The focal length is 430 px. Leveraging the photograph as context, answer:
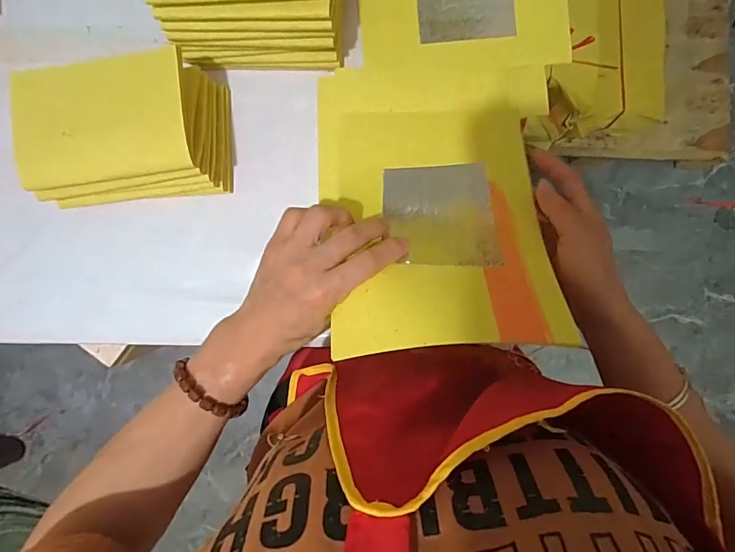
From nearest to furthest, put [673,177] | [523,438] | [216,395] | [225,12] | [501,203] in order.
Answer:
[523,438] < [216,395] < [501,203] < [225,12] < [673,177]

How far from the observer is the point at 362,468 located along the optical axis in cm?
19.9

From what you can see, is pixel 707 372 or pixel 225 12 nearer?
pixel 225 12

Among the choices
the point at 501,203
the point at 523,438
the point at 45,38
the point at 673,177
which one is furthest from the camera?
the point at 673,177

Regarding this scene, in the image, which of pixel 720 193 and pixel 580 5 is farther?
pixel 720 193

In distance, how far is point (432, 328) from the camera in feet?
0.864

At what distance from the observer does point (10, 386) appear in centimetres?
145.3

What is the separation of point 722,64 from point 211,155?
149.6 cm

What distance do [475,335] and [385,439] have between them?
84mm

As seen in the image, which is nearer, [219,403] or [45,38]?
[219,403]

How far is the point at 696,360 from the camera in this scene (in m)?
1.339

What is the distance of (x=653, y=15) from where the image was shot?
1011 mm

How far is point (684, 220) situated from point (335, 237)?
146.4cm

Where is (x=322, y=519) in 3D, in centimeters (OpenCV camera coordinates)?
(-1.8, 10.1, 18.5)

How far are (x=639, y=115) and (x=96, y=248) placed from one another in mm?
1155

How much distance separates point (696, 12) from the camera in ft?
3.887

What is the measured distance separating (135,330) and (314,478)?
396mm

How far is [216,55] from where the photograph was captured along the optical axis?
0.425 metres

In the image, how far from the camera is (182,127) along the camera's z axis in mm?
379

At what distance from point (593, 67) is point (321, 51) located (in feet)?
2.461

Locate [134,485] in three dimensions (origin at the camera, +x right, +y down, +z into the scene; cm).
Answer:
(-15.0, 13.5, 29.3)

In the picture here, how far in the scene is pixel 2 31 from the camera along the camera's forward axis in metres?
0.485

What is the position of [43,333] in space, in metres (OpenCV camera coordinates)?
(-0.361, 0.063, 0.503)
